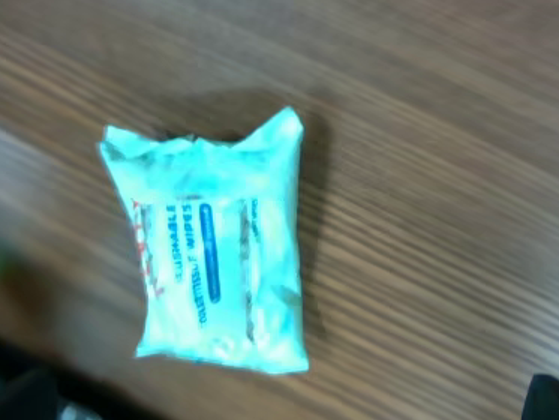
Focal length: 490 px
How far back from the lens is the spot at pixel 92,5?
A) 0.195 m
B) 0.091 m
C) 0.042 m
A) 0.195 m
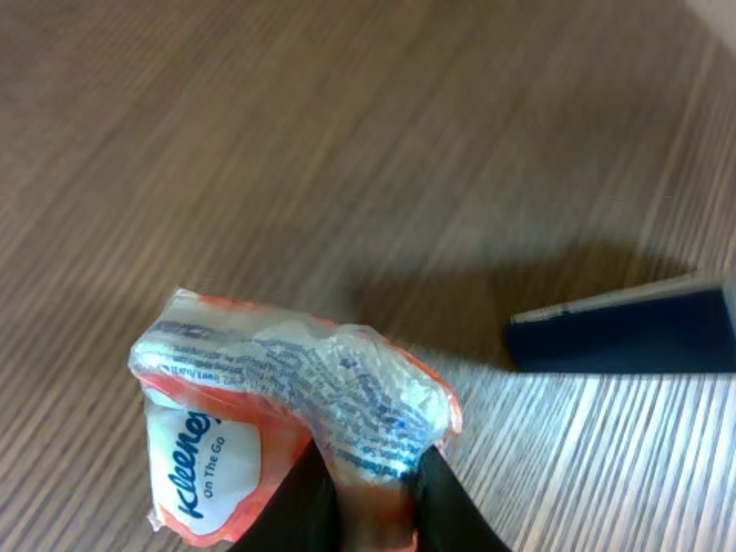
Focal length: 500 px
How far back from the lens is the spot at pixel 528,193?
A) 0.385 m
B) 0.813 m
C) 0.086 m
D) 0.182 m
D) 0.182 m
